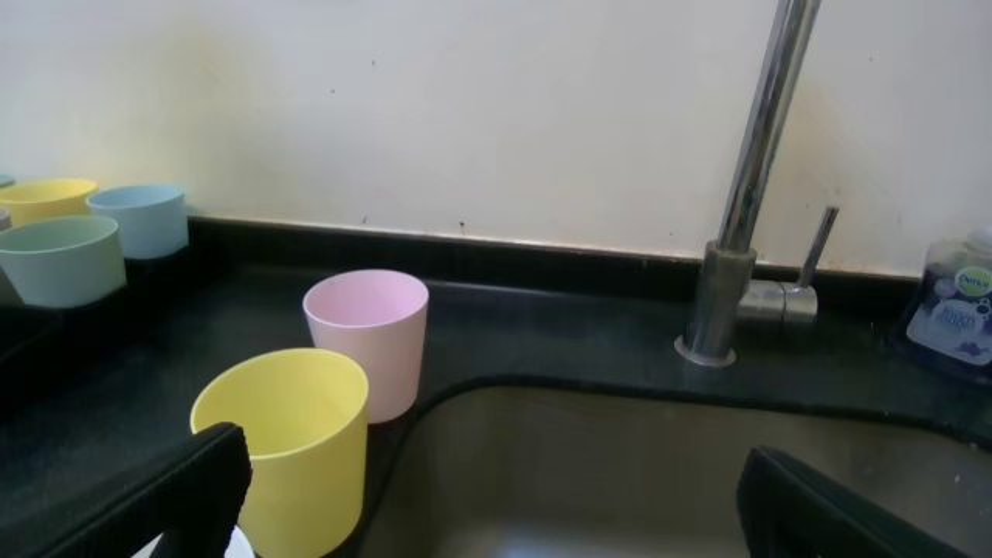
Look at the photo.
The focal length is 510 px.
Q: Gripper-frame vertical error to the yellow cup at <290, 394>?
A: The up/down offset of the yellow cup at <290, 394> from the tool axis, in the end effector's frame, is 9.6 cm down.
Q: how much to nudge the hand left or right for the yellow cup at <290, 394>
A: From here, 10.7 cm to the left.
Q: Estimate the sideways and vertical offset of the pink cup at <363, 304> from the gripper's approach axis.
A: To line the gripper up with the pink cup at <363, 304> in its own frame, it should move 9.2 cm to the left and 9.8 cm down.
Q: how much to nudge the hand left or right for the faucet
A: From here, 17.2 cm to the right.
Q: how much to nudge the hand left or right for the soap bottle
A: From here, 33.9 cm to the right.
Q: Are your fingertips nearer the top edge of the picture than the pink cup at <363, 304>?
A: No.
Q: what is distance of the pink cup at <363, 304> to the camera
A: The pink cup at <363, 304> sits about 34.3 cm away.
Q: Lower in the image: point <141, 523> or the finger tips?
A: In the image, point <141, 523> appears lower than the finger tips.
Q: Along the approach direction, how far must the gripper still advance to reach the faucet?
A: 25.5 cm.
